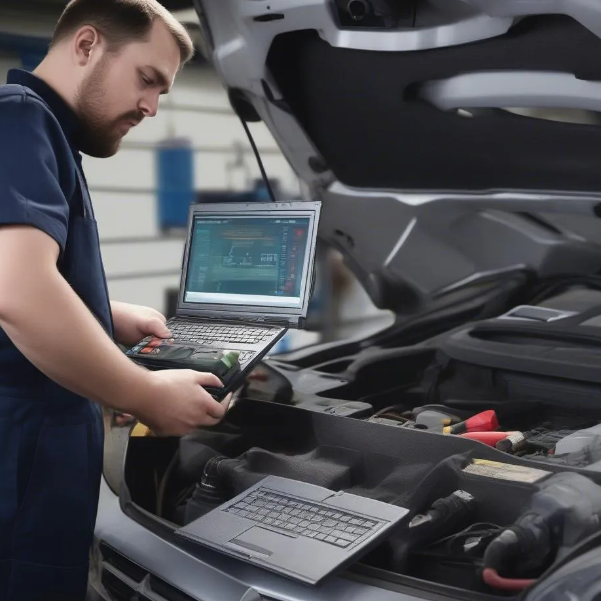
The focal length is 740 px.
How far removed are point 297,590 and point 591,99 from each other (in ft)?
3.00

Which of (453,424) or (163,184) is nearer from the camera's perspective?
(453,424)

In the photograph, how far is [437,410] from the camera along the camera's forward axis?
1331mm

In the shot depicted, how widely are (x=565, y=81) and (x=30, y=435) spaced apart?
3.40 ft

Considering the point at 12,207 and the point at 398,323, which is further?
the point at 398,323

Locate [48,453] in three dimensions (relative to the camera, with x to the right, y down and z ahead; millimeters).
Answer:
(-357, 217, 1040)

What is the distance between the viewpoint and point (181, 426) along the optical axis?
104 cm

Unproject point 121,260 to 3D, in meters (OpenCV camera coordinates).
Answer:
(-1.05, -0.24, 4.30)

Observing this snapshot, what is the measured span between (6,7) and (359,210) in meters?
1.71

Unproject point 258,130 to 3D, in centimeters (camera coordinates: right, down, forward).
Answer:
(-10, -39, 169)

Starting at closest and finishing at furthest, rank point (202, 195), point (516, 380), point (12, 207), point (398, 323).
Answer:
point (12, 207) → point (516, 380) → point (398, 323) → point (202, 195)

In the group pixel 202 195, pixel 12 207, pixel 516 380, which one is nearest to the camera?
pixel 12 207

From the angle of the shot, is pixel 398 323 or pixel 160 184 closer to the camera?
pixel 398 323

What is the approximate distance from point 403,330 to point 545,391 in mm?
399

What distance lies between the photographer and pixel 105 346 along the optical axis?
0.94 metres

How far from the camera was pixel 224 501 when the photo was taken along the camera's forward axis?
1.12 metres

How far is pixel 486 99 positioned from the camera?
1.37m

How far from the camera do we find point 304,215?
1314 millimetres

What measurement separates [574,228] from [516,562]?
33.1 inches

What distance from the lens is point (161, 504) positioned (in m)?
1.29

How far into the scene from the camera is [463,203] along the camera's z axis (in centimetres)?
160

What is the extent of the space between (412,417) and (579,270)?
1.75 ft

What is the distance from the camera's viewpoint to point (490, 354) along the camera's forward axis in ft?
4.80
